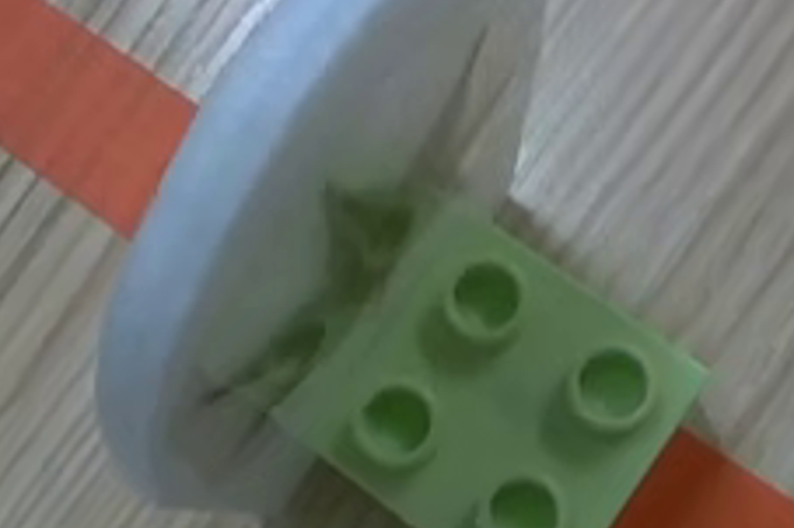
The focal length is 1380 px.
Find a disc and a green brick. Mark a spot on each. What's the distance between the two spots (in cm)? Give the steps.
Disc: at (327, 176), depth ≈ 10.8 cm
Green brick: at (501, 403), depth ≈ 14.7 cm
Difference across the image ≈ 3.0 cm
Depth difference = 14.7 - 10.8 = 3.9 cm
Straight-line distance = sqrt(difference across the image^2 + depth difference^2) = sqrt(3.0^2 + 3.9^2) = 4.9 cm
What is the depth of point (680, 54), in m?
0.179
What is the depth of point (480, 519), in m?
0.142
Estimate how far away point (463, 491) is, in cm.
14.5
